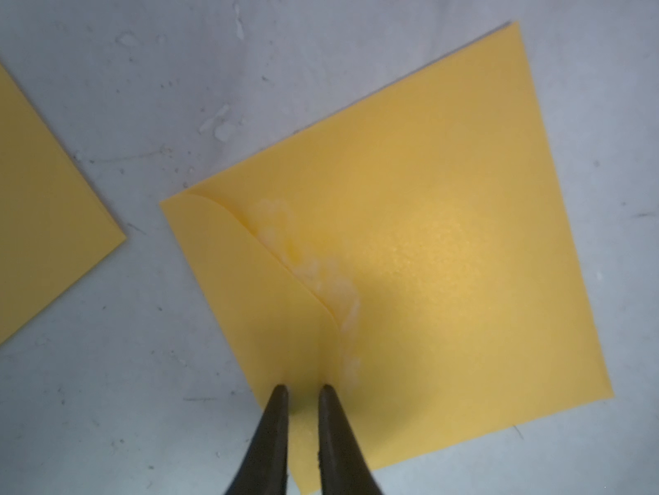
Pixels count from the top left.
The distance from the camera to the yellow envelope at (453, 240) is 8.8 cm.
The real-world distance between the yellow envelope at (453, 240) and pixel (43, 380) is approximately 15.3 cm.
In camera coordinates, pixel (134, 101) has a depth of 7.8 cm.
